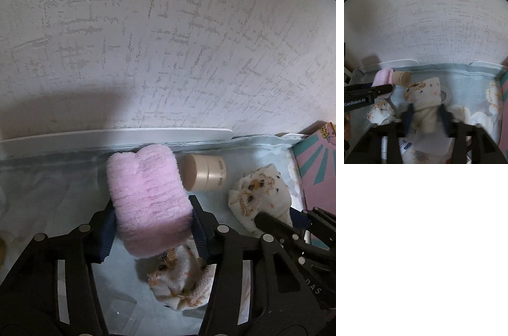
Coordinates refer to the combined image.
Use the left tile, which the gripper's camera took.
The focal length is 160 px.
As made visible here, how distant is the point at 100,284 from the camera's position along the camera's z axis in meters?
0.104

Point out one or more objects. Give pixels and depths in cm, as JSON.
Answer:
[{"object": "beige jar", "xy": [204, 173], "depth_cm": 13.4}, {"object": "textured white wall", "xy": [154, 64], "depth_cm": 7.2}, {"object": "pink fluffy cloth", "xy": [147, 198], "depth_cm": 9.8}]

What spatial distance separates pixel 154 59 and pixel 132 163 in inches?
2.69

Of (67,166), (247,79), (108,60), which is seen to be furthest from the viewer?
(67,166)

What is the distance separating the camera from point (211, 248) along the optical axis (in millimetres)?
68

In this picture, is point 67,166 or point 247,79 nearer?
point 247,79

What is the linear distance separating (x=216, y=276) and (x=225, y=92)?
0.113 metres

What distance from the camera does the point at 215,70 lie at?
0.081 meters

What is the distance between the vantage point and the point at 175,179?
0.352 feet

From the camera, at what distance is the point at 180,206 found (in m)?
0.099

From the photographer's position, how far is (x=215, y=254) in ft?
0.213

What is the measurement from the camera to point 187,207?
3.96 inches

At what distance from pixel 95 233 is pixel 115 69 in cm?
8.7

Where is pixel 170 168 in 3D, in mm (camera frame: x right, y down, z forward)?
(2, 0, 110)

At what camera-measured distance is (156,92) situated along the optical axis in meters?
0.092

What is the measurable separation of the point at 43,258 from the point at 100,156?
10.5cm

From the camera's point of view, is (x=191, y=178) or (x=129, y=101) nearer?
(x=129, y=101)

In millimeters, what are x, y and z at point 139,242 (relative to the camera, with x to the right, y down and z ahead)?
(-17, 46, 90)
